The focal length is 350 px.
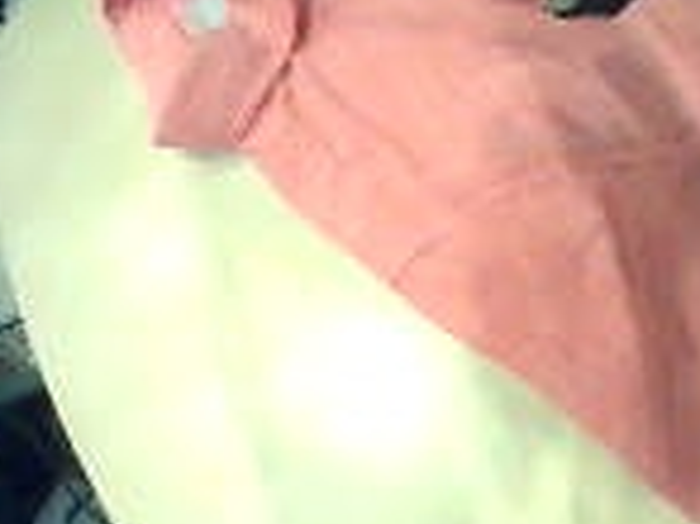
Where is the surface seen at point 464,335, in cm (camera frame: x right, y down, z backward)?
(4.7, 2.7, -14.4)

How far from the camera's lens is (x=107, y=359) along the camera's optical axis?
21.9cm

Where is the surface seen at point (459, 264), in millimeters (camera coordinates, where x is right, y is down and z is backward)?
(43, -1, -147)

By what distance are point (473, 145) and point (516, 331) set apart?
75 mm

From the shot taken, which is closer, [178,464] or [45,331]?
[178,464]

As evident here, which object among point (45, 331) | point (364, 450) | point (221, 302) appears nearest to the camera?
point (364, 450)

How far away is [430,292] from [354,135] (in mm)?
75

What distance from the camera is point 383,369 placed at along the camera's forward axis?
0.152 m

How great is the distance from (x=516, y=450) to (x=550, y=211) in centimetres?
9.8

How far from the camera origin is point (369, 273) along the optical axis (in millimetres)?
158

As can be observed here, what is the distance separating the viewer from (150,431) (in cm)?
20.5

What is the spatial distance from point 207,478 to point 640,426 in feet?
0.788

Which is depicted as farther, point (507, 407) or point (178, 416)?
point (178, 416)

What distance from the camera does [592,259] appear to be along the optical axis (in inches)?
5.13

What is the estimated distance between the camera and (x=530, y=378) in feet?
0.438

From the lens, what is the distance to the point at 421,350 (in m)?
0.148

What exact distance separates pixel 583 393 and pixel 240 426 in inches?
6.75

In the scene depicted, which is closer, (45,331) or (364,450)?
(364,450)

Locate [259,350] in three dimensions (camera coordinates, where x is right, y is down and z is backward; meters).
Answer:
(-0.046, 0.042, -0.175)

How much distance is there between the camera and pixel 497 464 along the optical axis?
133 mm

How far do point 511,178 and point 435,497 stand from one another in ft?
0.466

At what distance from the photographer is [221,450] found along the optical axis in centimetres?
18.2

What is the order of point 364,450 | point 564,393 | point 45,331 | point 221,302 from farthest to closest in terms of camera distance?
point 45,331 → point 221,302 → point 364,450 → point 564,393
